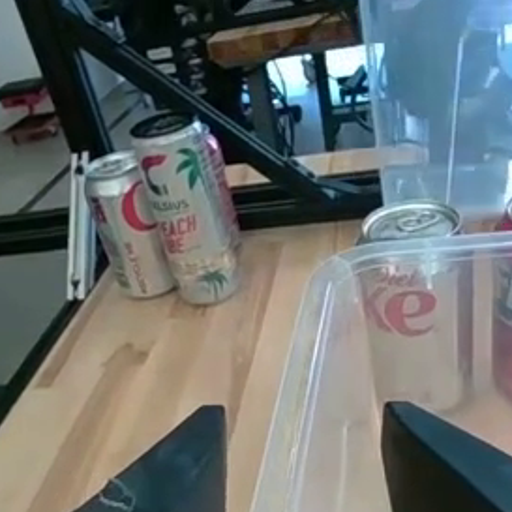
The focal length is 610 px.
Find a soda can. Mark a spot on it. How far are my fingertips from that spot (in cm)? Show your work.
Where the fingertips would meet: at (320, 437), depth ≈ 10.9 cm
Soda can: at (171, 145), depth ≈ 45.6 cm
Ahead = object depth - fingertip depth = 45.6 - 10.9 = 34.7 cm
Right of the fingertips ≈ -7.7 cm
Down from the fingertips ≈ -15.8 cm
Straight-line distance = √(ahead² + right² + down²) = √(34.7² + (-7.7)² + (-15.8)²) = 38.9 cm
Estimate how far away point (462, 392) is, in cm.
37.3
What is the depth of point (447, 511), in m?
0.086
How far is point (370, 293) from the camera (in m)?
0.331
